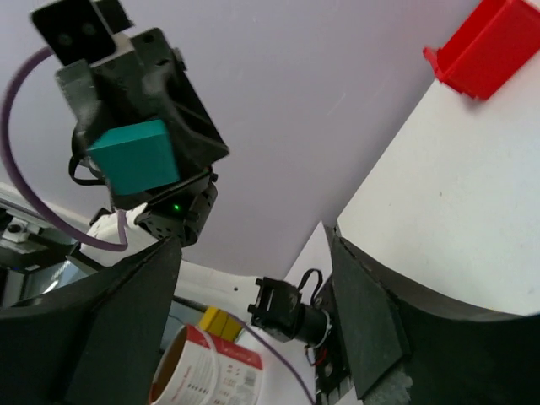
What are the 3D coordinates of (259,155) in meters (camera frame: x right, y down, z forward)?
(-0.025, -0.119, 0.760)

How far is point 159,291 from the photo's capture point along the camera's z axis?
0.388 ft

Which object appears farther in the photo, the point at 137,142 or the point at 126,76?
the point at 126,76

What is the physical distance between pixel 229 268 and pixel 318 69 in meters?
0.55

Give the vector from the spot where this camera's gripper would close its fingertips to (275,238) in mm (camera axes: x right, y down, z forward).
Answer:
(20, 63, 711)

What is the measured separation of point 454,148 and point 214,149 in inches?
16.55

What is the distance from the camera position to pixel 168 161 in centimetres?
12.6

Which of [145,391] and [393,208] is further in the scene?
[393,208]

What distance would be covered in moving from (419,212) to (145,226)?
1.275 feet

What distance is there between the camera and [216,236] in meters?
0.86

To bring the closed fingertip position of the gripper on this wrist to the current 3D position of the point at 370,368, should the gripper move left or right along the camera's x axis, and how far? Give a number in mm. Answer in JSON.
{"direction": "right", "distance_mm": 35}

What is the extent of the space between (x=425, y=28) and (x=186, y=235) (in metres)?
0.61

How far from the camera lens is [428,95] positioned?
631 millimetres

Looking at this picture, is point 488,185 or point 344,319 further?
point 488,185

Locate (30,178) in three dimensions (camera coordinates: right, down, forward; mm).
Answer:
(-587, -71, 801)

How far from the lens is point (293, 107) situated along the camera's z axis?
0.71 metres

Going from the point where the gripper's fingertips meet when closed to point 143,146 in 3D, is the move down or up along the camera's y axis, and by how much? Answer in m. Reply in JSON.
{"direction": "up", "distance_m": 0.038}

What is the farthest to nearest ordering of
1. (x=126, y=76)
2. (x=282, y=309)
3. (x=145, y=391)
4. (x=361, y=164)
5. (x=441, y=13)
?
(x=361, y=164)
(x=441, y=13)
(x=282, y=309)
(x=126, y=76)
(x=145, y=391)

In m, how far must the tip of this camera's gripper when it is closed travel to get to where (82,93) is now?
0.14

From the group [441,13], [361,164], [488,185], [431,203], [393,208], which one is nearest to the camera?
[488,185]

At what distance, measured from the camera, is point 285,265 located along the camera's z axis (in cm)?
90.4

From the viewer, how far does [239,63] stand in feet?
2.21

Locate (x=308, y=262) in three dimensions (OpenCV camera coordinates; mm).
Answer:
(92, 133, 798)

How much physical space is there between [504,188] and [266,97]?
0.48m

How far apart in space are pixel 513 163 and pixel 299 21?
460 millimetres

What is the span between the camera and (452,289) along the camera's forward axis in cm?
37.6

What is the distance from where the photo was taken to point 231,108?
714 millimetres
